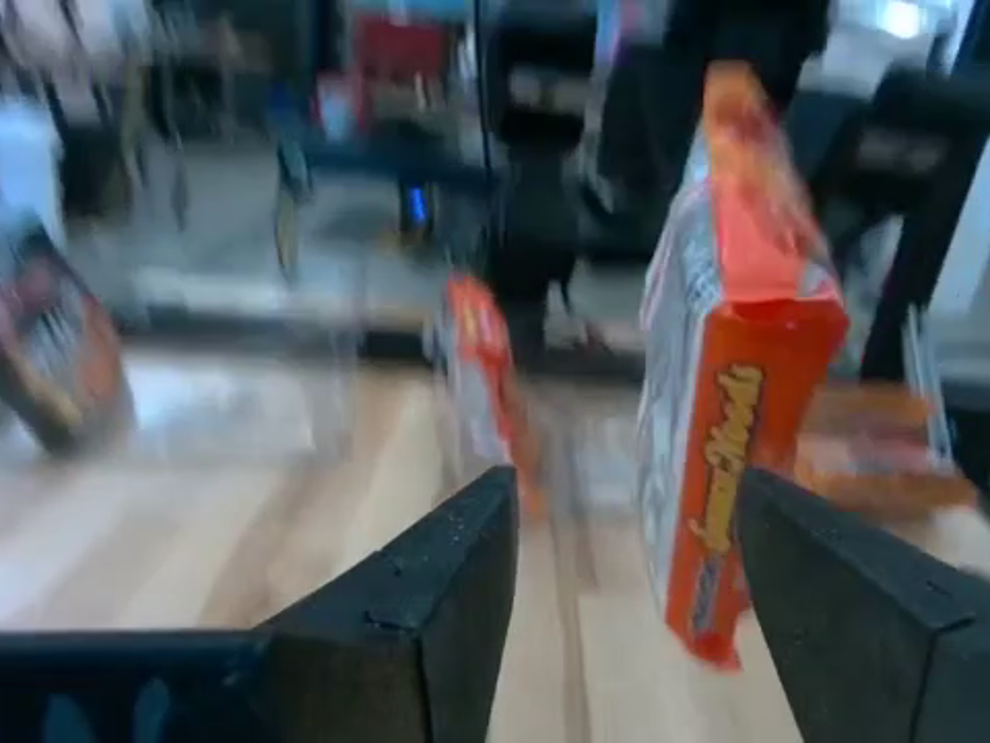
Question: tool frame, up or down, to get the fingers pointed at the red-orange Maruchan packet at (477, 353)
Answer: Down.

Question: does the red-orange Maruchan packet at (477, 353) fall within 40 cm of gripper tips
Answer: Yes.

